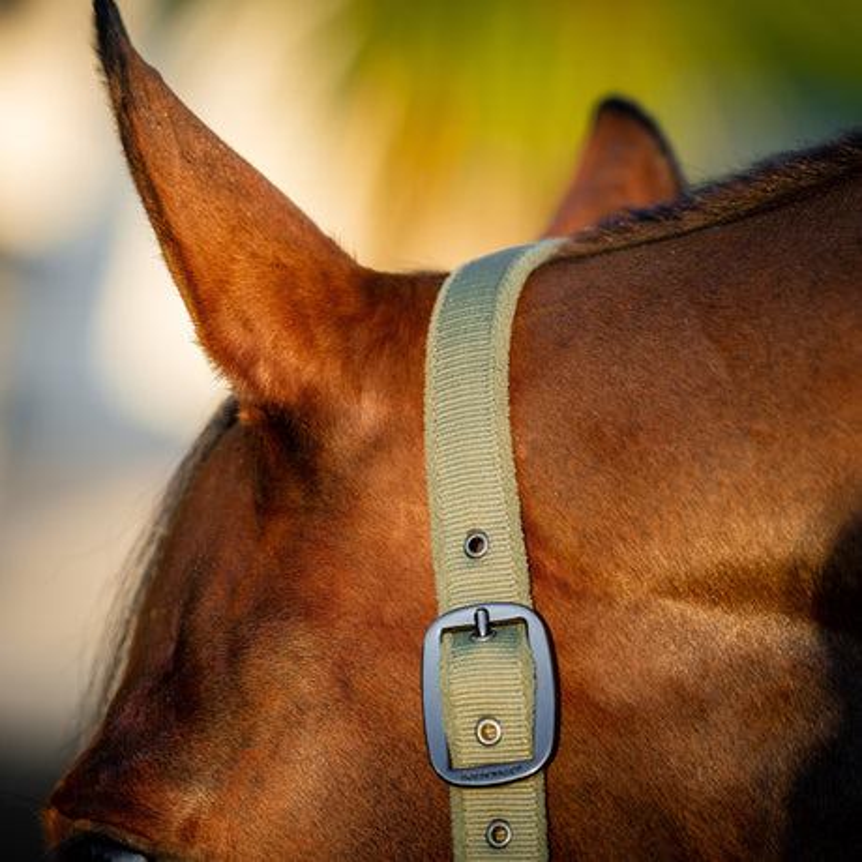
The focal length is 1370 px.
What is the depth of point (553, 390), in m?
0.442
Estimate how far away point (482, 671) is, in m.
0.435
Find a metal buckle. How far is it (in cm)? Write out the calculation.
Position in the image: (542, 694)
Endpoints: (488, 786), (490, 602)
Apparent size = √((490 − 488)² + (786 − 602)²) = 184 px
True size ≈ 5.8 cm
Depth = focal length × true size ÷ apparent size = 1370 × 5.8 ÷ 184 = 43.2 cm
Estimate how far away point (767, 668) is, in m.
0.417
